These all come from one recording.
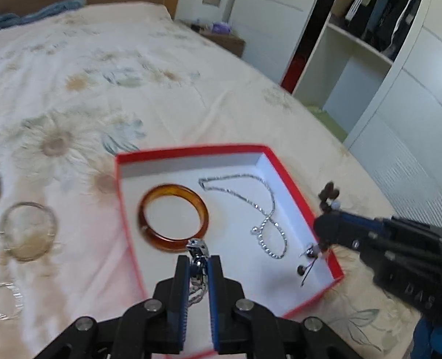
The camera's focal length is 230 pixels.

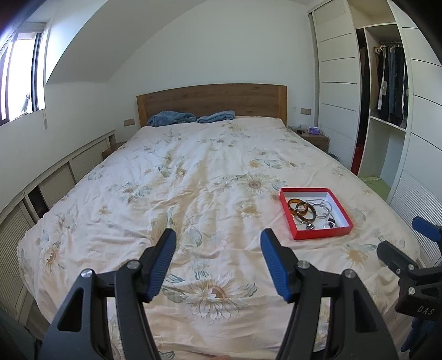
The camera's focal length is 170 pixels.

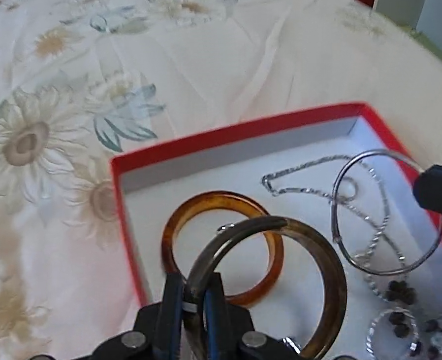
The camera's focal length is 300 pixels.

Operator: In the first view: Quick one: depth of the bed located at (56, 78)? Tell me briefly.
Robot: Looks like 14.3 inches.
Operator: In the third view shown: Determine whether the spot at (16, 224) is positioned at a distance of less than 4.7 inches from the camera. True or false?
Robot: false
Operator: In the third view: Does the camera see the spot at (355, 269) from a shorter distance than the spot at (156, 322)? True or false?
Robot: false
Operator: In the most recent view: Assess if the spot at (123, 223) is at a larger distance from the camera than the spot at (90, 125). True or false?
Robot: false
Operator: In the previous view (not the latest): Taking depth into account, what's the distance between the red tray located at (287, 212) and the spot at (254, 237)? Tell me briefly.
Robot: Straight line: 4.9 inches.
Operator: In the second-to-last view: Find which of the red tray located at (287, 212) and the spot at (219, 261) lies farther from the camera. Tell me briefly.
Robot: The red tray located at (287, 212), by depth.
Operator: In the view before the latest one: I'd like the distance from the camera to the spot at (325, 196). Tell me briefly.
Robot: Somewhere near 21.8 inches.
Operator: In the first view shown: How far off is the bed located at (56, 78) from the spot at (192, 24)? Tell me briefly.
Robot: About 58.4 inches, straight-line.
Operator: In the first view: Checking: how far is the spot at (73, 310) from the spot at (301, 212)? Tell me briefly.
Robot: Straight line: 10.8 inches.
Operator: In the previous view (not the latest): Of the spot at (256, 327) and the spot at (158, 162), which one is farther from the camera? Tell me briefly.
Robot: Farther: the spot at (158, 162)
